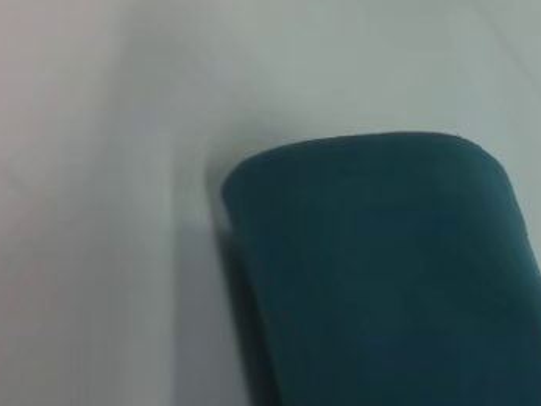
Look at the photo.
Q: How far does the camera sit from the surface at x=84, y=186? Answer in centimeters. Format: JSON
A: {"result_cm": 20.9}
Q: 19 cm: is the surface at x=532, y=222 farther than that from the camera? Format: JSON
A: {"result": true}
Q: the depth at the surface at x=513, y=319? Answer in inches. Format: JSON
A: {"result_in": 8.7}
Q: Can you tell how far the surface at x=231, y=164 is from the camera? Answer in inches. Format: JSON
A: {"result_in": 10.0}
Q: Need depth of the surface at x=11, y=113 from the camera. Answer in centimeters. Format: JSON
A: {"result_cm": 19.8}
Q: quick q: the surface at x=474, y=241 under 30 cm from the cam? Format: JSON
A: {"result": true}
